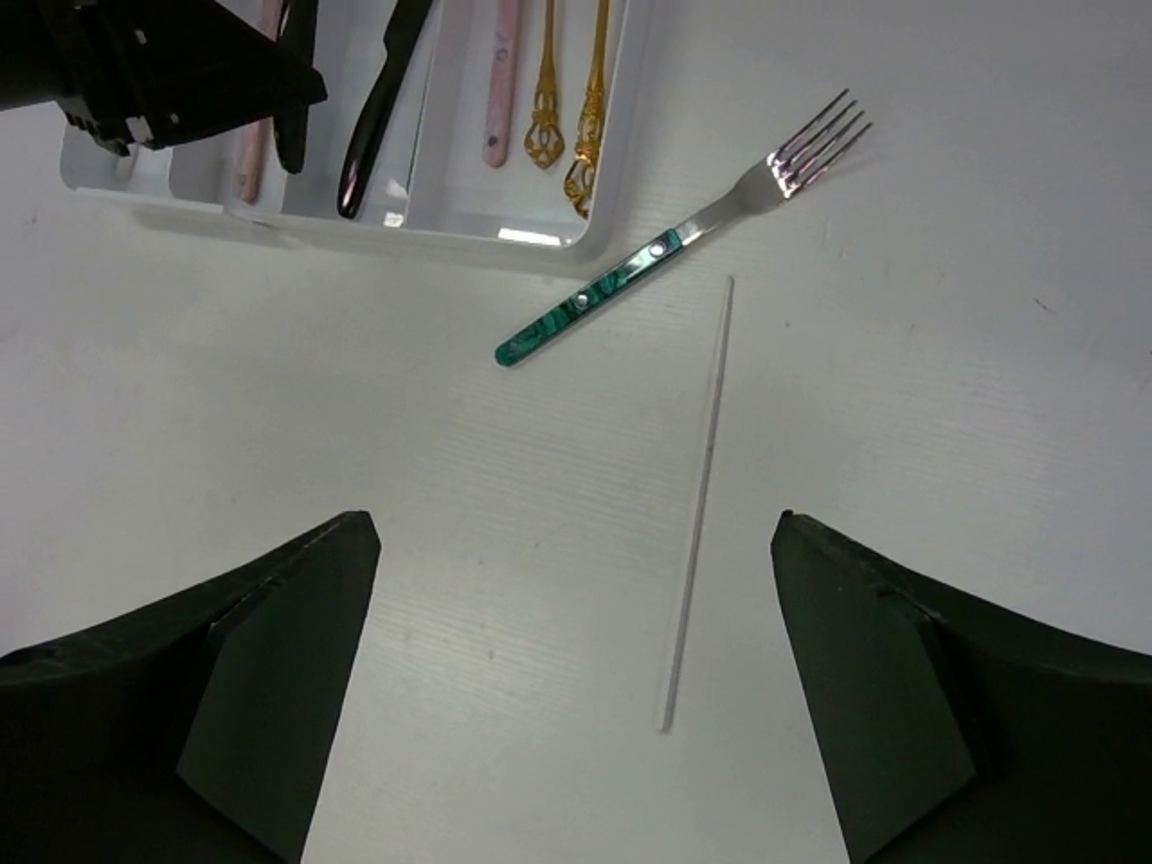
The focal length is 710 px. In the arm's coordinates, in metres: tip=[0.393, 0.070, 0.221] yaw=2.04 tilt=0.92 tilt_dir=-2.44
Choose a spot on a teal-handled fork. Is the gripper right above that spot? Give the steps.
Teal-handled fork: pixel (675, 243)
Spot straight below the gripper: (700, 481)
Gap right in the image ≈ -0.009 m
Gap up in the image ≈ 0.119 m
Image right, in the arm's axes = (cos(yaw), sin(yaw)) = (cos(2.04), sin(2.04)) = (-0.452, 0.892)
Image up, in the arm's axes = (-sin(yaw), cos(yaw)) = (-0.892, -0.452)
Move = gap right × image right + gap up × image up = -0.009 × (-0.452, 0.892) + 0.119 × (-0.892, -0.452) = (-0.102, -0.062) m
New position = tip + move = (0.393, 0.070) + (-0.102, -0.062) = (0.291, 0.008) m
Distance to move = √((-0.102)² + (-0.062)²) = 0.119 m
Lined up (within 0.02 m)? 0.119 ≥ 0.02, so no
